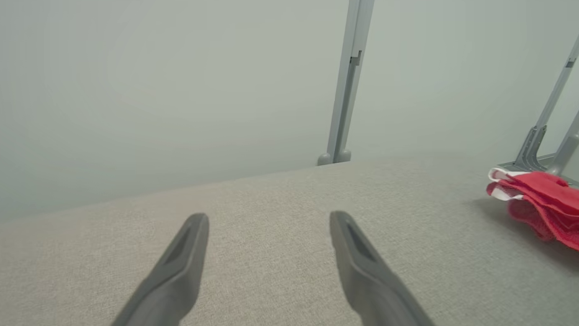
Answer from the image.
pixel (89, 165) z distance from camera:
24.7 inches.
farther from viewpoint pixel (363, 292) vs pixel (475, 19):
Pixel (475, 19).
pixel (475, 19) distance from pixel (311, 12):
21.6 inches.
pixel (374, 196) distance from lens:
16.6 inches.
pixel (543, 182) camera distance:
15.6 inches.
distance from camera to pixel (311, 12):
27.9 inches.
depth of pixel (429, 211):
15.6 inches.
